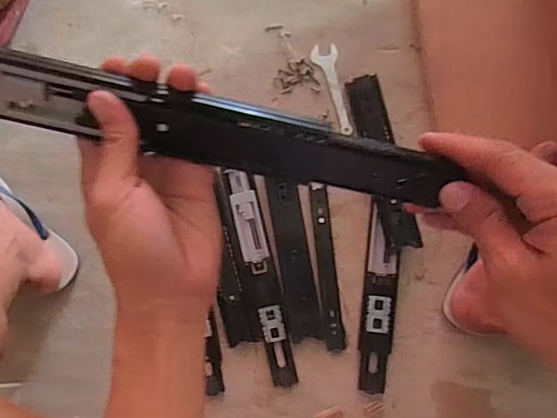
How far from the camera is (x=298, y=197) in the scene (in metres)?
0.688

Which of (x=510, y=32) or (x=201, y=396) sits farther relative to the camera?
(x=510, y=32)

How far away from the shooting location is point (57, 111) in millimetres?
279

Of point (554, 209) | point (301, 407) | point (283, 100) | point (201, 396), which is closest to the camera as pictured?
point (554, 209)

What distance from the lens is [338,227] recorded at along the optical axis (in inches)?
26.98

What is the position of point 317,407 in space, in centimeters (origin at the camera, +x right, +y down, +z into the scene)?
(5.1, 27.3, 64.2)

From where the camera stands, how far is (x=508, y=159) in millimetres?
271

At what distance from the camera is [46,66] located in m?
0.260

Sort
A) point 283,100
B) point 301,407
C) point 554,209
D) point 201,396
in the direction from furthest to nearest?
point 283,100
point 301,407
point 201,396
point 554,209

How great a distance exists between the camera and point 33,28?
751 mm

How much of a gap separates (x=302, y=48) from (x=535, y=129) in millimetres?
342

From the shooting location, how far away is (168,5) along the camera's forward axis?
75.7 cm

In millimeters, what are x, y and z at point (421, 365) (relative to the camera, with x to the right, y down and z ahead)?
(189, 213, 656)

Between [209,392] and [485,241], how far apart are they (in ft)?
1.601

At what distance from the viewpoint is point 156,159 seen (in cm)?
30.1

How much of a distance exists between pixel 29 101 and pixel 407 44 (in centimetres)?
59.0

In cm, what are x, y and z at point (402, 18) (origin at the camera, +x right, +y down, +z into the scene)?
(17.1, -26.6, 74.5)

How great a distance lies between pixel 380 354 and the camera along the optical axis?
649 millimetres

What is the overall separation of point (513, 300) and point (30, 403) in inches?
26.74

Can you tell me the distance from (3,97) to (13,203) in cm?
46.5

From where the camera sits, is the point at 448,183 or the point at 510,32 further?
the point at 510,32

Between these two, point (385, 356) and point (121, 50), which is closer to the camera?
point (385, 356)

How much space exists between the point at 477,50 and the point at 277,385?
56.4 cm
